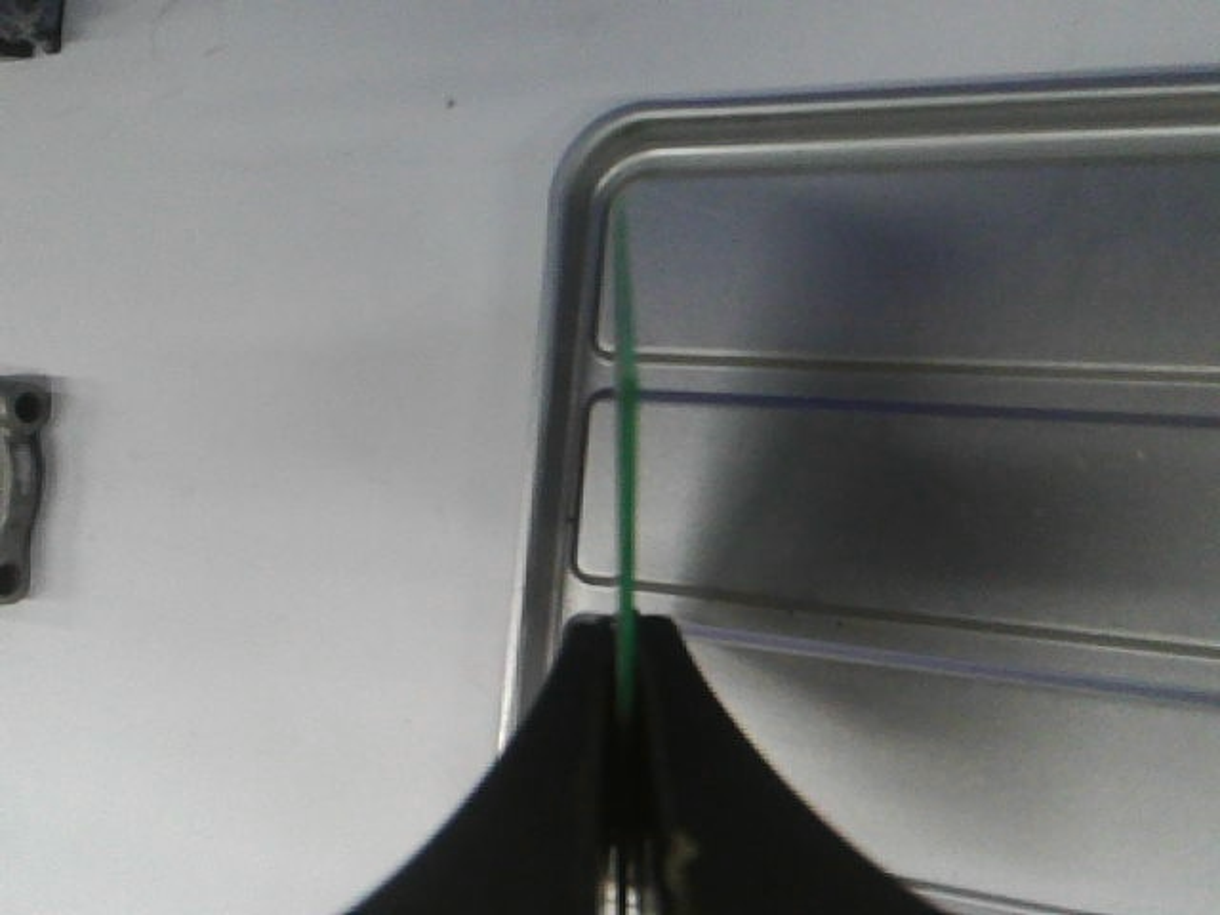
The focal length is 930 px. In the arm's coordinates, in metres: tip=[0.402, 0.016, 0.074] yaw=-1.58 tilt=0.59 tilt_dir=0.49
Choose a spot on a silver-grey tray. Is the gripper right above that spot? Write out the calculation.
Silver-grey tray: pixel (551, 382)
Spot straight below the gripper: (722, 650)
Gap right in the image ~ -0.031 m
Gap up in the image ~ 0.054 m
Image right, in the arm's axes = (cos(yaw), sin(yaw)) = (cos(-1.58), sin(-1.58)) = (-0.009, -1.000)
Image up, in the arm's axes = (-sin(yaw), cos(yaw)) = (1.000, -0.009)
Move = gap right * image right + gap up * image up = -0.031 * (-0.009, -1.000) + 0.054 * (1.000, -0.009) = (0.054, 0.031) m
Goal = tip + move = (0.402, 0.016) + (0.054, 0.031) = (0.456, 0.047) m
Distance to move = sqrt(0.054**2 + 0.031**2) = 0.062 m
Lined up (within 0.02 m)? 0.062 >= 0.02, so no
